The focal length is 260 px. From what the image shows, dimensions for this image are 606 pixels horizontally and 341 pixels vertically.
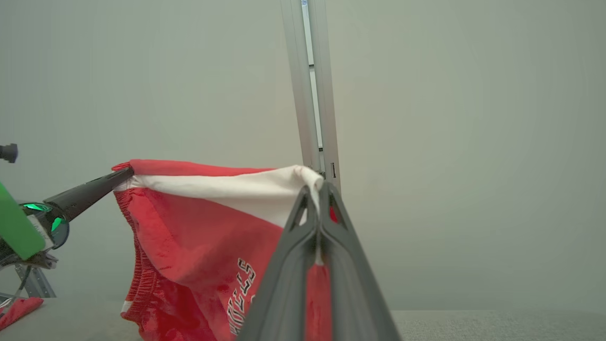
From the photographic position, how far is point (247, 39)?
20.60 inches

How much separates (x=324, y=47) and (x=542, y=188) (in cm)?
52.7

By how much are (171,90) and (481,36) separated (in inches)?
24.82

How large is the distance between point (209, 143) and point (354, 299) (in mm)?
598

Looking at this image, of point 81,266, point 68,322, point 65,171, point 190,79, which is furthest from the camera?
point 81,266

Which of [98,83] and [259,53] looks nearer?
[259,53]

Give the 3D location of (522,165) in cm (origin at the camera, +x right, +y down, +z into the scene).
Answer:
(44.1, -1.0, 50.5)

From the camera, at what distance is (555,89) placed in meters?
0.45

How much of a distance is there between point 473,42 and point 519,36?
78 mm

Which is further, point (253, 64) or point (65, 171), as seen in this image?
point (65, 171)

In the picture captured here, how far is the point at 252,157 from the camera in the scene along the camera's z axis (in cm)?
60.0

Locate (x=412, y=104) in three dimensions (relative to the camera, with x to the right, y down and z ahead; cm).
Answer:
(21.8, -13.1, 51.1)

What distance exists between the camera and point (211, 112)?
1.912ft

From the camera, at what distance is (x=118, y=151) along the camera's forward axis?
0.66 m

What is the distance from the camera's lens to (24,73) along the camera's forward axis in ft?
2.08

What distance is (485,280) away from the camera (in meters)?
0.60

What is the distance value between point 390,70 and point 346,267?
0.51m

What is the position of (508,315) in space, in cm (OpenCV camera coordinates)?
(26.9, 18.9, 32.4)

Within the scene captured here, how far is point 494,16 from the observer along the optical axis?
1.445ft

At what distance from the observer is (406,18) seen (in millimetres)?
469

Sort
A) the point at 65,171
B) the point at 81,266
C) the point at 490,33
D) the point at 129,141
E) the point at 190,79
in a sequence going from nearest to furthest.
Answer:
the point at 490,33 < the point at 190,79 < the point at 129,141 < the point at 65,171 < the point at 81,266

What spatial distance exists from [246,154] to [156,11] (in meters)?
0.34

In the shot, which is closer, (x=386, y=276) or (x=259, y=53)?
(x=259, y=53)
